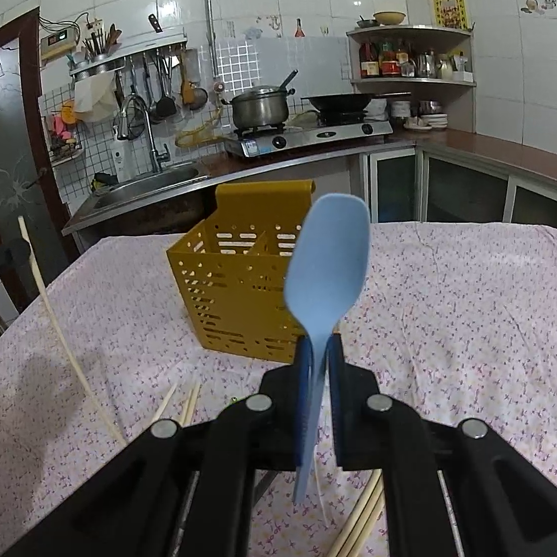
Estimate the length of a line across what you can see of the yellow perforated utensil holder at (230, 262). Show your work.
Real span ≈ 18.5 cm
Edge pixels: (230, 353), (243, 183)
Apparent span = √((243 − 230)² + (353 − 183)²) = 170 px
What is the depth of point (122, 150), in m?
1.199
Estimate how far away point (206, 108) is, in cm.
135.1
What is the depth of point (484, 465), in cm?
4.9
